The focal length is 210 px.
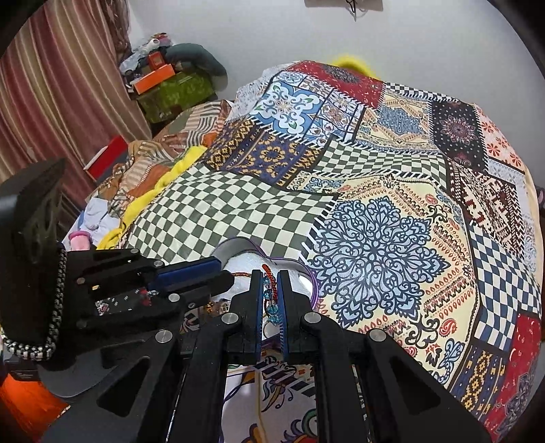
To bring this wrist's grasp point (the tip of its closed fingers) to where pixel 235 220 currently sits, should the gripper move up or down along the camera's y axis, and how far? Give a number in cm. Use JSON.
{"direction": "up", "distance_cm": 4.2}

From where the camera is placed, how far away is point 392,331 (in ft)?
0.39

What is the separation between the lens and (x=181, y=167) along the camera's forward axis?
45.5cm

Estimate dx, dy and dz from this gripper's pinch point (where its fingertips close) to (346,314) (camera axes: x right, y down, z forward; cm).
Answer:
(6.3, 3.5, 2.0)

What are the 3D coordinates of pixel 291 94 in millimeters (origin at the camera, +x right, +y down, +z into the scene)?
(55, -275, 379)

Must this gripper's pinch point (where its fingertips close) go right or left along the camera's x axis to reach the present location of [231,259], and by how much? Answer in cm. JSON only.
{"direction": "left", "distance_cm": 3.4}

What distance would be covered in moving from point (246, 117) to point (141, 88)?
1213 millimetres

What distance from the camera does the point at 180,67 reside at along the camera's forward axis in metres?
1.03

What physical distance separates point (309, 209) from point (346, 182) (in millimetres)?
76

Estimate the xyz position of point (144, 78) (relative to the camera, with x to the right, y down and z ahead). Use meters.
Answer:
(-0.777, -0.941, 0.933)

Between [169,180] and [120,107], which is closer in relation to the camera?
[169,180]

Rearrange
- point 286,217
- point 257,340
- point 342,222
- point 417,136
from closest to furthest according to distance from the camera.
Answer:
point 257,340, point 342,222, point 286,217, point 417,136

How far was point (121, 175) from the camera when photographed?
692 mm

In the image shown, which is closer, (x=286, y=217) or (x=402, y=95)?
(x=286, y=217)

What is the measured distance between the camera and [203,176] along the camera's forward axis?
1.048 ft

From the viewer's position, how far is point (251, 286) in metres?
0.10

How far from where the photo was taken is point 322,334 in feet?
0.22

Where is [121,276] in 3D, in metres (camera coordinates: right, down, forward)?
(-0.099, 0.035, 0.117)

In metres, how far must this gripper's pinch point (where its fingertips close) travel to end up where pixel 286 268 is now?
0.05

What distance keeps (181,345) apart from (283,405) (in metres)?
0.09

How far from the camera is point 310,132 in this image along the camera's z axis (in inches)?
13.80

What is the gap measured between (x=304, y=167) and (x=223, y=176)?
0.12 meters

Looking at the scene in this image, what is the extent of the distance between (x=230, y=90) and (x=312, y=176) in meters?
1.51

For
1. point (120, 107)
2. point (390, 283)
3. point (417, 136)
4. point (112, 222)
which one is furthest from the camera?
point (120, 107)

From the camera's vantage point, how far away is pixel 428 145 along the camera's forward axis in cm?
27.6

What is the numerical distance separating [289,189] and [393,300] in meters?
0.19

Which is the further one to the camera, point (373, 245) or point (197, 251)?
point (197, 251)
